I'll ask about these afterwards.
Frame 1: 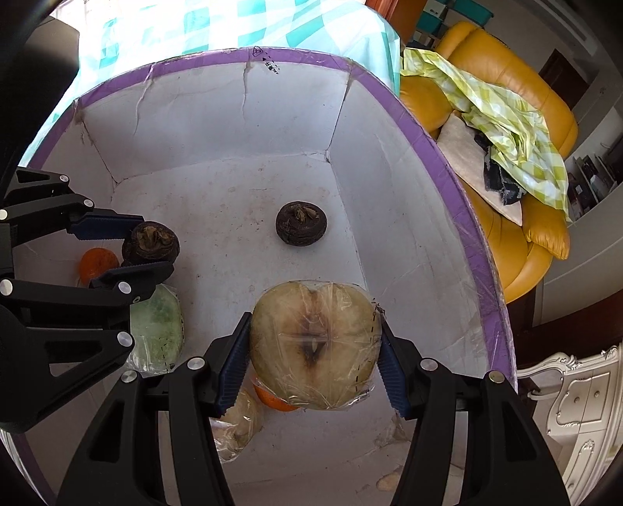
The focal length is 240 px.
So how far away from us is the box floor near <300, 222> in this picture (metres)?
0.182
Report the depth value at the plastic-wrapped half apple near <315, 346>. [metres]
0.097
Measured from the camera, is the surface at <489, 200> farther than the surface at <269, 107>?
yep
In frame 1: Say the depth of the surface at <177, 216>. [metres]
0.185
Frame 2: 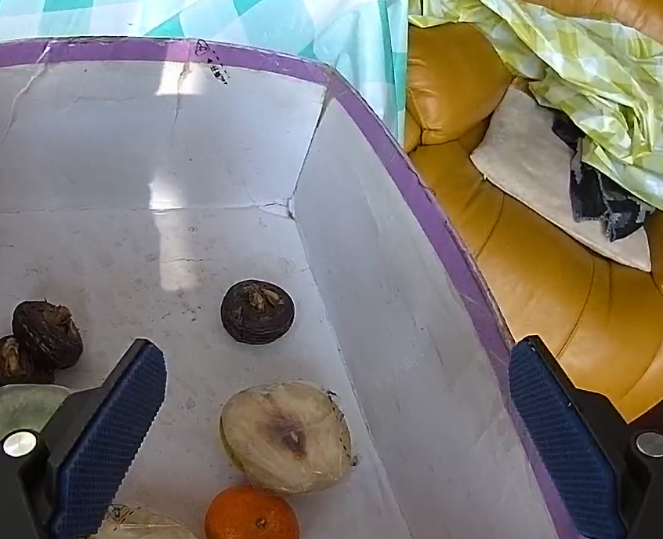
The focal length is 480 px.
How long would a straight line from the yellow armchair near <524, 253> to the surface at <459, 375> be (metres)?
0.636
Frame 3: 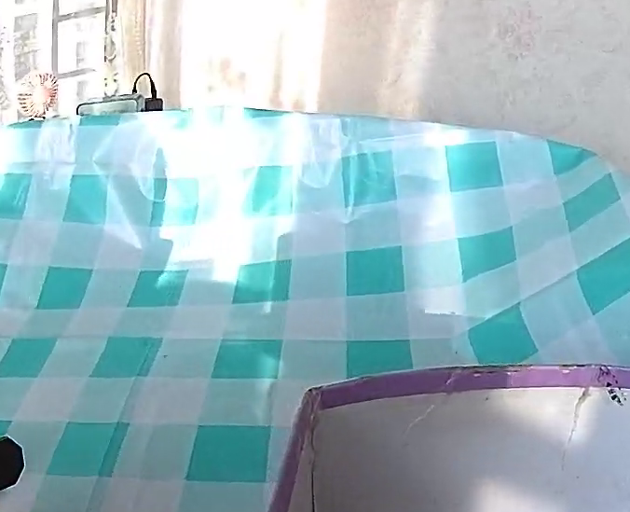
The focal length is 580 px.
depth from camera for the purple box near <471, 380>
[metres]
0.276
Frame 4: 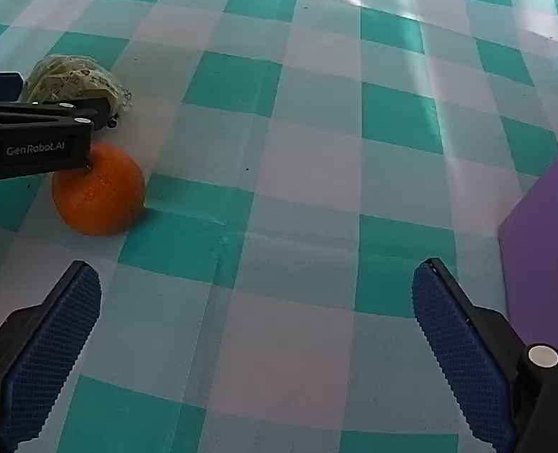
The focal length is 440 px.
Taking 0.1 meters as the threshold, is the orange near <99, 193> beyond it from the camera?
yep
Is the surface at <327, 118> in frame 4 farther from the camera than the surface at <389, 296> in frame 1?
yep
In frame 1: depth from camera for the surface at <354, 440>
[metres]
0.144
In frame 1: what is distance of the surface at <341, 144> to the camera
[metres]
0.204
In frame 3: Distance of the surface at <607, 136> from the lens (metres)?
0.722
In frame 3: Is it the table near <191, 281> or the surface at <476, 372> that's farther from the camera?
table near <191, 281>
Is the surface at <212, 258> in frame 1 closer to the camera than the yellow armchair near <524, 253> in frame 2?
yep
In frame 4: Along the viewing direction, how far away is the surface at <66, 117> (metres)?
0.160
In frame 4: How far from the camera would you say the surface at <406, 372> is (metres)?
0.189
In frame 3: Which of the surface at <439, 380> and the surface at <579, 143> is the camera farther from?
surface at <579, 143>
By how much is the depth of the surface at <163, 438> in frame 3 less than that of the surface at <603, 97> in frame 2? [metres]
0.410
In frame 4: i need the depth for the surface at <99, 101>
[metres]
0.218
